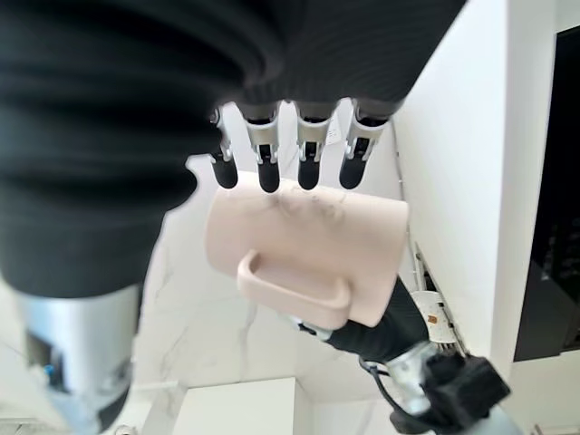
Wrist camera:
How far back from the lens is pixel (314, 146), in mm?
The camera is separated from pixel (314, 146) by 156 millimetres.
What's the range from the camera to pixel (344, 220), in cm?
From where the picture was taken, pixel (344, 220) is about 19.1 centimetres away.
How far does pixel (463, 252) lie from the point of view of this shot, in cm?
The camera sees pixel (463, 252) at a depth of 45.6 centimetres.
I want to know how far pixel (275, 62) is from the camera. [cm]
The depth of pixel (275, 62) is 6.6 centimetres.
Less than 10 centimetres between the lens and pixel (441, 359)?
no
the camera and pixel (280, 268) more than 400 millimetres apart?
no
